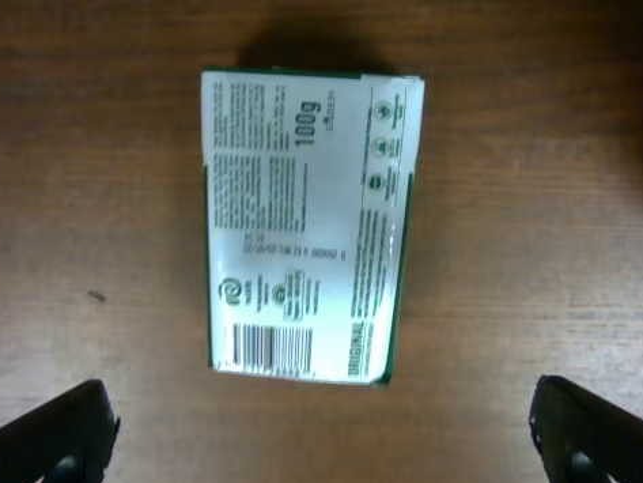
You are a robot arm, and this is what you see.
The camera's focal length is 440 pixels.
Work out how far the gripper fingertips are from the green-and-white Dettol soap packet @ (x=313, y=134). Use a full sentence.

Measured at the fingertips, my distance to the green-and-white Dettol soap packet is 6.4 centimetres.

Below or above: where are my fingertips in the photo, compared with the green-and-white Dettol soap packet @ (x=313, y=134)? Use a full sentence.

In the photo, the fingertips are below the green-and-white Dettol soap packet @ (x=313, y=134).

